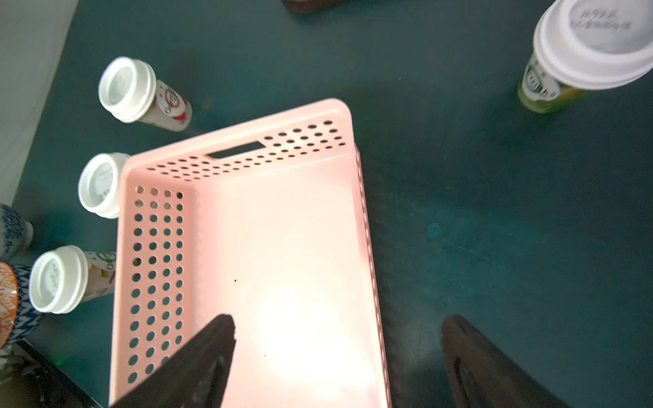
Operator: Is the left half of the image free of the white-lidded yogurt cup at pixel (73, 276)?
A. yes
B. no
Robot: B
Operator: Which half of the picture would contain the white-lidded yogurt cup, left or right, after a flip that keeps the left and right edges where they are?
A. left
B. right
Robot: A
